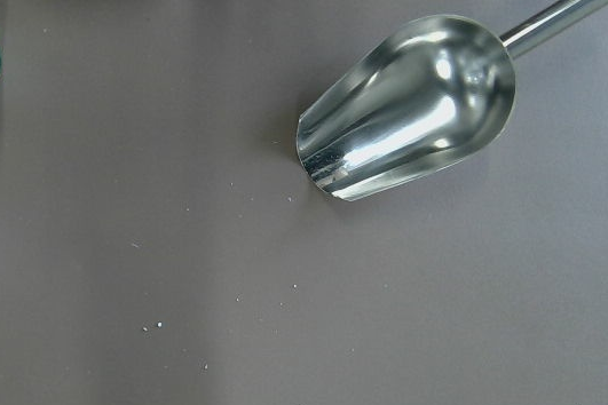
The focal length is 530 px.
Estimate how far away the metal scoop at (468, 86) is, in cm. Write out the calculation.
True size ≈ 9.1 cm
Edges: (419, 20), (502, 131)
Size in pixels = √((502 − 419)² + (131 − 20)²) = 139 px
Depth = focal length × true size ÷ size in pixels = 530 × 9.1 ÷ 139 = 34.7 cm
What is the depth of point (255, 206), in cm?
38.9
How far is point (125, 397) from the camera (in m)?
0.39
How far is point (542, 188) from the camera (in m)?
0.38
